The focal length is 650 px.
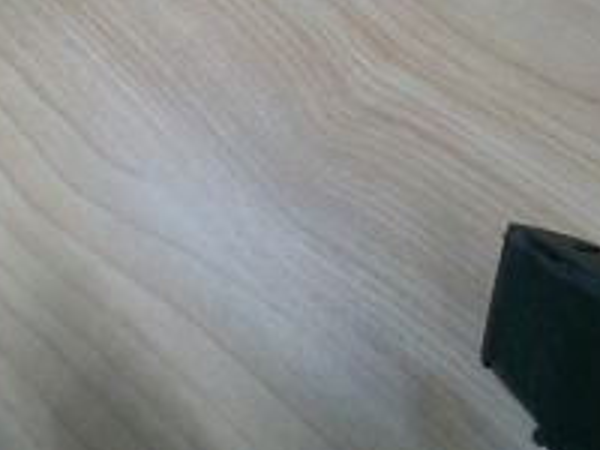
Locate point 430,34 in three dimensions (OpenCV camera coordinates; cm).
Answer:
(3.0, -4.5, 16.3)

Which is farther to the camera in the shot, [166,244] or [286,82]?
[286,82]

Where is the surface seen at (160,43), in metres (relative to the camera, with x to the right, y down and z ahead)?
(-0.034, -0.044, 0.155)

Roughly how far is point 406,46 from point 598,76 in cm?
4.2

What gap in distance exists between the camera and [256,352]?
120 millimetres

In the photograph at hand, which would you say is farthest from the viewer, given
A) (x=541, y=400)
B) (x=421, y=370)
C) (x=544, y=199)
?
(x=544, y=199)

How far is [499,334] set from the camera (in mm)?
99

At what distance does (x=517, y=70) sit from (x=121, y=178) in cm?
9.3

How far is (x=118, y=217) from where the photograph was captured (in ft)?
0.428

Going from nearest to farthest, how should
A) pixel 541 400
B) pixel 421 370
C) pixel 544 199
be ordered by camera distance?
pixel 541 400, pixel 421 370, pixel 544 199

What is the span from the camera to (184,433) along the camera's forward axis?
0.364 ft

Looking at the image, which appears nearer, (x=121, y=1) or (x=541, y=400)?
(x=541, y=400)

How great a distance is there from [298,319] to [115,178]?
0.160ft

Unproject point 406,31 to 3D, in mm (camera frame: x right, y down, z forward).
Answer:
(24, -46, 164)

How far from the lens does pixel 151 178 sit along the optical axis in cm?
13.6

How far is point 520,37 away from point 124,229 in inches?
4.06

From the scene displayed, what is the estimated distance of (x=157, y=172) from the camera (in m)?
0.137

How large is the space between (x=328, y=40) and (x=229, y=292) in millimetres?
70

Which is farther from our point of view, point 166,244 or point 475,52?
point 475,52

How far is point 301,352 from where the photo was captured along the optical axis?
121mm

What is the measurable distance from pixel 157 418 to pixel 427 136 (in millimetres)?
82

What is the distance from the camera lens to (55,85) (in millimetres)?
146

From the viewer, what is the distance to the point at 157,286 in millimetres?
124
